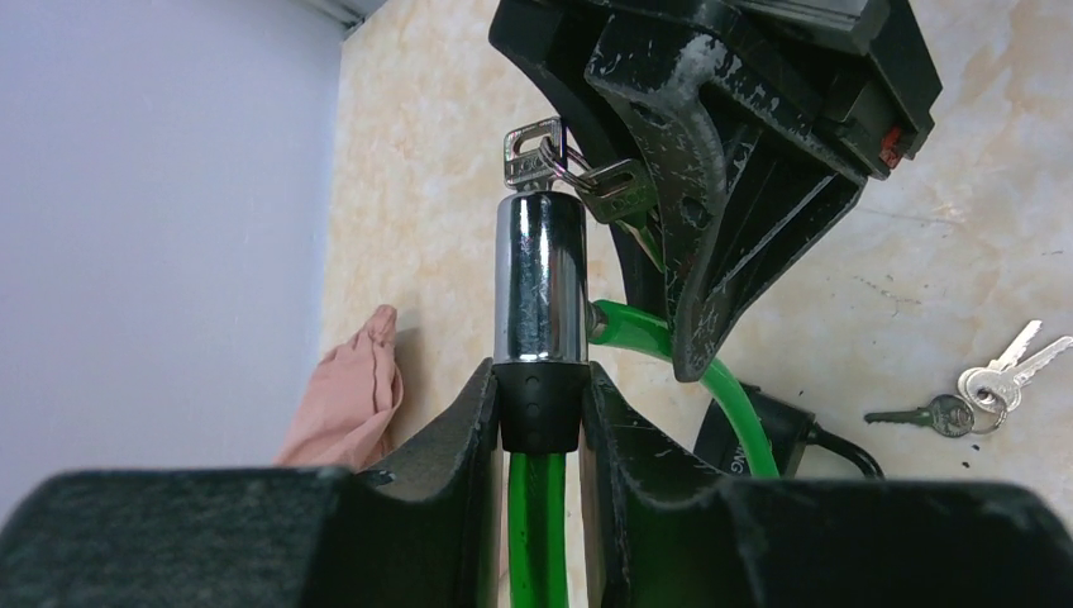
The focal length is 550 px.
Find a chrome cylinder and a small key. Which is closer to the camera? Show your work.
Chrome cylinder: pixel (542, 279), depth ~ 12.1 cm
Small key: pixel (948, 414), depth ~ 24.5 cm
Compare the depths: 12.1 < 24.5
Closer: chrome cylinder
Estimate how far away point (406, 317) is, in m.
0.554
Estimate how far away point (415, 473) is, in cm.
7.6
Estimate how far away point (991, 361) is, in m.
0.238
